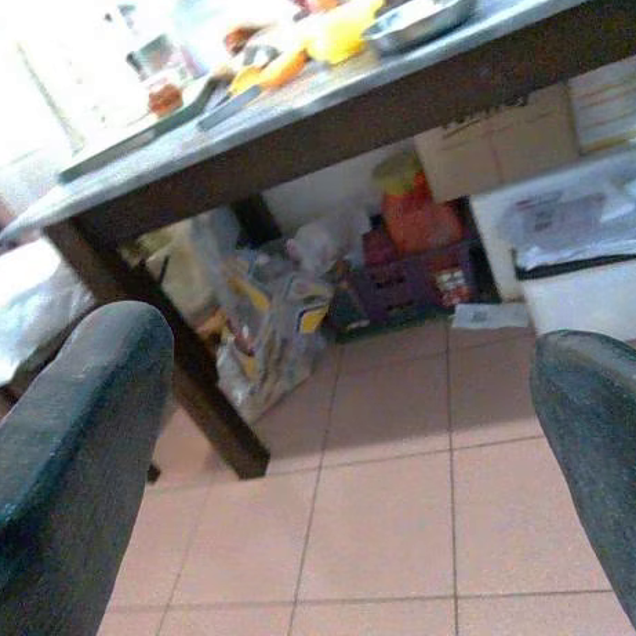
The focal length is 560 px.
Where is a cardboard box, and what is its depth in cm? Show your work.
Position in the image: (518, 140)
Edges: (425, 172), (571, 120)
Apparent span = sqrt((571 - 425)**2 + (172 - 120)**2) = 155 px
True span ~ 28.1 cm
Depth = focal length * true span / apparent span = 560 * 28.1 / 155 = 101.5 cm
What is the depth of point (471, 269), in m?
1.237
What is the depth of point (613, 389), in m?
0.079
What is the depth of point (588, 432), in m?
0.084
